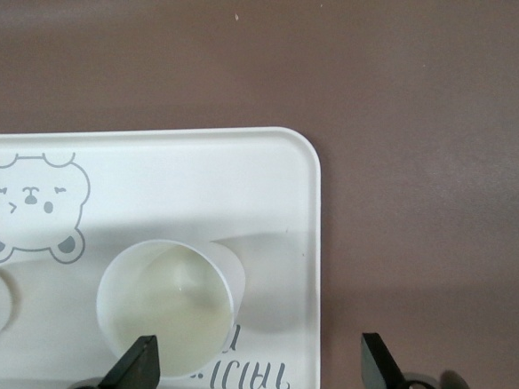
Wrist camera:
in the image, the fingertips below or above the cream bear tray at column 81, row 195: Below.
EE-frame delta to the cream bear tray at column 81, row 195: Left 5.9 in, up 2.4 in, forward 4.8 in.
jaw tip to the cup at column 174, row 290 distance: 5.0 in.
